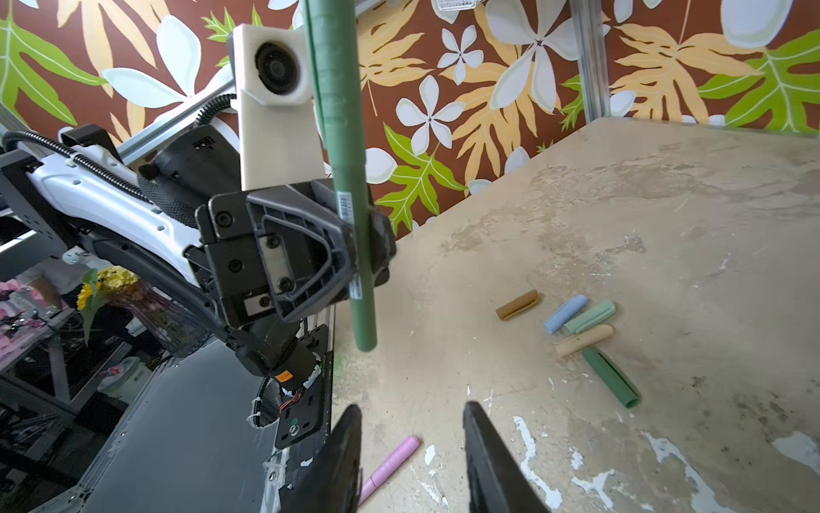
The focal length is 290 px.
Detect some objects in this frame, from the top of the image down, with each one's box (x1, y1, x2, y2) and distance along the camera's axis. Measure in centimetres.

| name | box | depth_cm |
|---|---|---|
| brown clip | [496, 289, 541, 321] | 37.1 |
| blue clip | [545, 295, 589, 334] | 33.3 |
| pink marker | [359, 436, 420, 505] | 30.8 |

